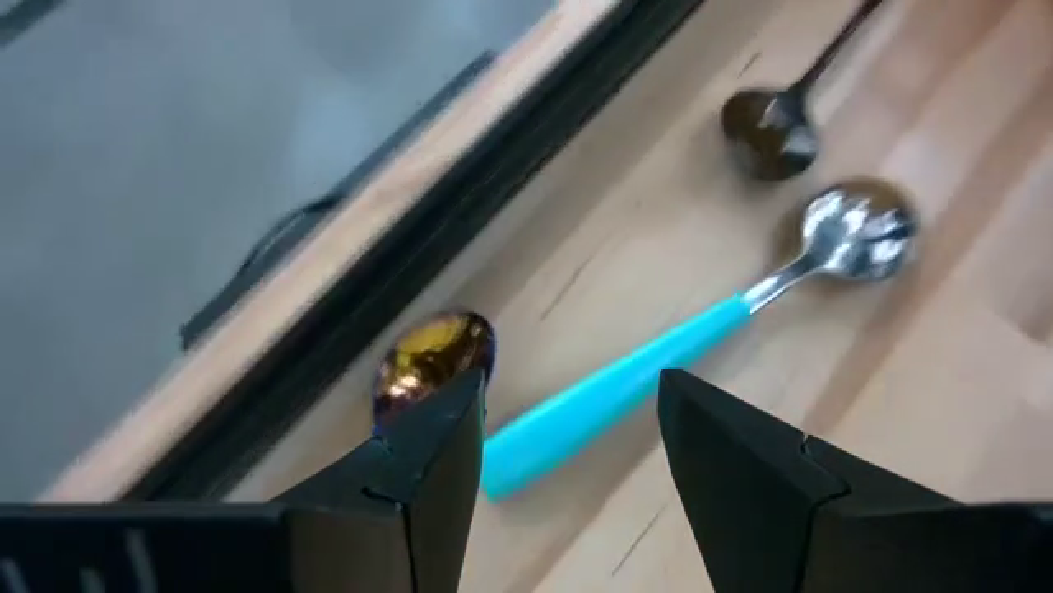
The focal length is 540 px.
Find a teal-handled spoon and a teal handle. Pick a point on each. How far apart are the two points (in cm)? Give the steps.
Teal-handled spoon: at (861, 221), depth ≈ 18.6 cm
Teal handle: at (553, 430), depth ≈ 16.4 cm
Difference across the image ≈ 12.9 cm
Depth difference = 18.6 - 16.4 = 2.2 cm
Straight-line distance = √(difference across the image² + depth difference²) = √(12.9² + 2.2²) = 13.1 cm
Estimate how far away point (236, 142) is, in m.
0.88
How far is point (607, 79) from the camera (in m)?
0.20
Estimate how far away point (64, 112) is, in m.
0.88
